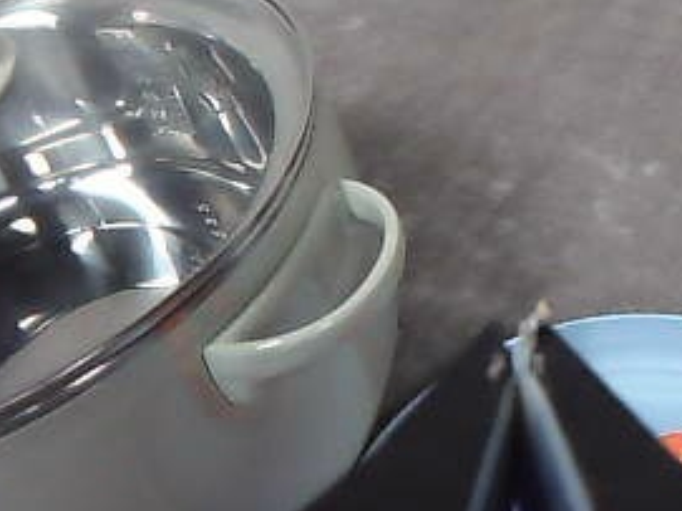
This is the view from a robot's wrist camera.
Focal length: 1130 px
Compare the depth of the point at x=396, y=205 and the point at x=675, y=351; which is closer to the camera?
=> the point at x=675, y=351
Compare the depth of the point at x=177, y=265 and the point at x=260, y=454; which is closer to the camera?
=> the point at x=260, y=454
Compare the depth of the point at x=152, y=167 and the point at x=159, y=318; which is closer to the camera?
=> the point at x=159, y=318
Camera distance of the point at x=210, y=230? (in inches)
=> 18.7 in
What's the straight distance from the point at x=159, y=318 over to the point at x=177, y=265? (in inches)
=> 7.0 in
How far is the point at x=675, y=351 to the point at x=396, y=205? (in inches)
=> 6.4 in
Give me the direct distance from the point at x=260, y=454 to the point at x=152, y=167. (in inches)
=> 6.4 in
